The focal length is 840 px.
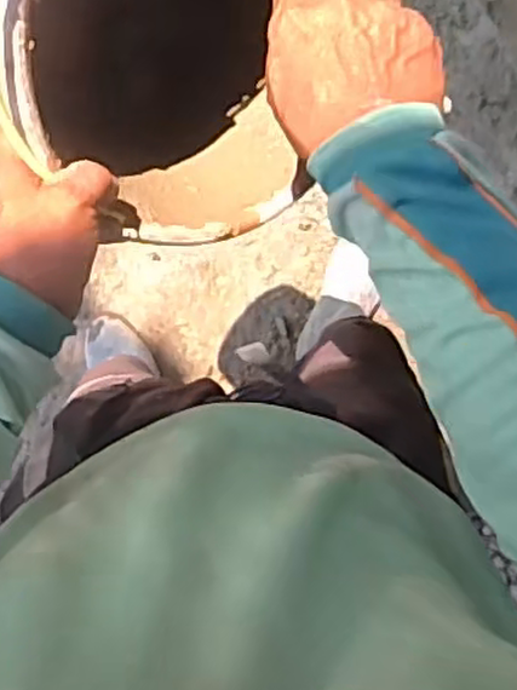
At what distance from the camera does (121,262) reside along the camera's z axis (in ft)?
4.661

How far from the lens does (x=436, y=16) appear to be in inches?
54.24

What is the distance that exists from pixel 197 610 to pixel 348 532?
95 millimetres

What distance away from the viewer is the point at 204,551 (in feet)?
1.229

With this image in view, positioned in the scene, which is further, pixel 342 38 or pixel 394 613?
pixel 342 38

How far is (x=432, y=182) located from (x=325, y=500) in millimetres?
162

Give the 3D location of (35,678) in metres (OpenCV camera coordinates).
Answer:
(-0.078, 0.115, 0.300)

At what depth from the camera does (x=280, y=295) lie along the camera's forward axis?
1.473 meters

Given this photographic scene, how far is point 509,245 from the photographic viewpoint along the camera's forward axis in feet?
1.350

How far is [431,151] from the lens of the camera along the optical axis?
408 millimetres

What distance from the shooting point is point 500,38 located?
1378 millimetres

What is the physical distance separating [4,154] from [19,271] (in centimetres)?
6.7

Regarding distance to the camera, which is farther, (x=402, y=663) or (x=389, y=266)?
(x=389, y=266)

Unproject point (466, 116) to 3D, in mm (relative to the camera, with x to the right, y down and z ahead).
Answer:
(351, -386, 1416)

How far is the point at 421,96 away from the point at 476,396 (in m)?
0.158

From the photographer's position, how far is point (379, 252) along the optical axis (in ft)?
1.391

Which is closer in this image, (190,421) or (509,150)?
(190,421)

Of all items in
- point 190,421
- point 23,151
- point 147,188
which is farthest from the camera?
point 147,188

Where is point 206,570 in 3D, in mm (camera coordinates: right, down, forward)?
(-22, 93, 362)

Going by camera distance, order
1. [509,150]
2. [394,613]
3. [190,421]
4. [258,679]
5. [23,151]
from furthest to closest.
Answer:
1. [509,150]
2. [190,421]
3. [23,151]
4. [394,613]
5. [258,679]

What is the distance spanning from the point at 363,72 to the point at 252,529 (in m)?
0.235

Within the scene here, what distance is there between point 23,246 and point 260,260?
105.2 cm

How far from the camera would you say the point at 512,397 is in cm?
39.3
